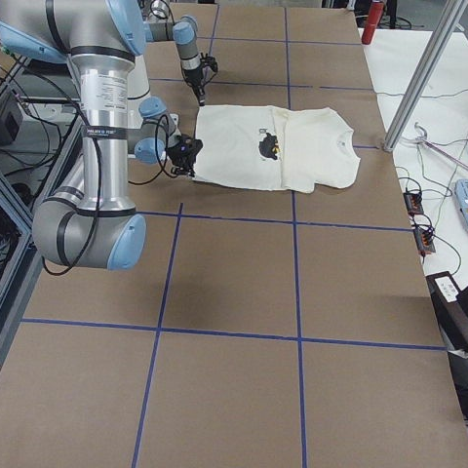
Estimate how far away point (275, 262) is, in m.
1.151
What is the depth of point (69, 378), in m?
0.949
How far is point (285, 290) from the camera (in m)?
1.096
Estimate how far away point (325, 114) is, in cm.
156.3
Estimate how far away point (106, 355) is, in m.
0.982
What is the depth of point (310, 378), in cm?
94.9
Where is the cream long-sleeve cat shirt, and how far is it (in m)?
(251, 147), 1.453 m
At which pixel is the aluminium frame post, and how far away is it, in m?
(452, 19), 1.016 m
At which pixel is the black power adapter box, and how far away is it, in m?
(446, 285), 1.146 m
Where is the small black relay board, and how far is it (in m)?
(413, 201), 1.382 m
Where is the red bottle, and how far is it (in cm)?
(374, 16), 197.9 cm
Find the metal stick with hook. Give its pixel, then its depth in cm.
(423, 139), 163.3 cm
